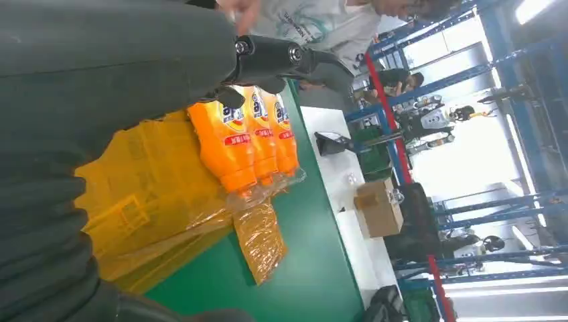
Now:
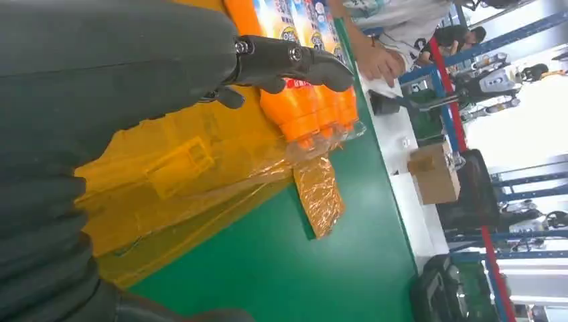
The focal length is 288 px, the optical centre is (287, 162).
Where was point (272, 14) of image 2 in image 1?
hidden
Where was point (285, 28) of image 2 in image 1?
hidden
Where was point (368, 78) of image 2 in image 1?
[315, 121]
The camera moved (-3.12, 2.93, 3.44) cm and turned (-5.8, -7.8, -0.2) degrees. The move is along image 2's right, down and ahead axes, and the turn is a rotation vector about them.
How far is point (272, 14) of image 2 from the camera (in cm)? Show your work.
Same point in image 1: hidden, so can't triangulate
Depth: about 38.4 cm
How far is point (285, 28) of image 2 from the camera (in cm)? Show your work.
Same point in image 1: hidden, so can't triangulate
Depth: about 39.9 cm
